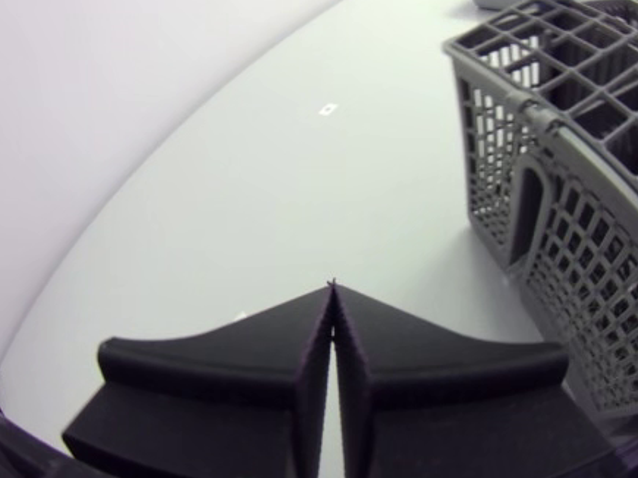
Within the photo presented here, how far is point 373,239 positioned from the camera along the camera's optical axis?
0.228 m

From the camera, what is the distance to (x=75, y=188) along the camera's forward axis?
0.422m

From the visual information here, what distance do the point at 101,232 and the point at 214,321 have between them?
0.291 meters

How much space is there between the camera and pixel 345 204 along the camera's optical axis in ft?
0.839

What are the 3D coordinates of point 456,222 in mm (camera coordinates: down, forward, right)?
(-10, 208, 92)

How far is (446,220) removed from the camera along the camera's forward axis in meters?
0.212

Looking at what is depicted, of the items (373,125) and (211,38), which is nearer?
(373,125)

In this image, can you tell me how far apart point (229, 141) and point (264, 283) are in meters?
0.216

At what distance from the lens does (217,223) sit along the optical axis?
0.306 m

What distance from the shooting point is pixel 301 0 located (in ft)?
1.730

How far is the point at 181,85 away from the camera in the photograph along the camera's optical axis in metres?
0.472

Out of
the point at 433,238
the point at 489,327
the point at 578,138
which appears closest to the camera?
the point at 578,138

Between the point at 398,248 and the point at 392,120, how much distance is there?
13.6 centimetres

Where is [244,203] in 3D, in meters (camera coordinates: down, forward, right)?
(-0.033, 0.306, -0.070)

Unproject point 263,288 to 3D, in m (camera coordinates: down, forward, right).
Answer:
(0.037, 0.244, -0.041)

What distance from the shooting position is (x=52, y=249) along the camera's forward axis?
427 millimetres

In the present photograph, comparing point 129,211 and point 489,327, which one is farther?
point 129,211

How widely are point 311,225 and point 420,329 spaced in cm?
20.1

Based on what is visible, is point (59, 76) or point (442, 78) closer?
point (442, 78)

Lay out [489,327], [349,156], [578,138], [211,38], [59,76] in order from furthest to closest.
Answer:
1. [211,38]
2. [59,76]
3. [349,156]
4. [489,327]
5. [578,138]

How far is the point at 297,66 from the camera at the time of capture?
0.432m

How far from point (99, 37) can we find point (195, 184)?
0.293 meters

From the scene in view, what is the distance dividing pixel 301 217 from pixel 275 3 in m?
0.481
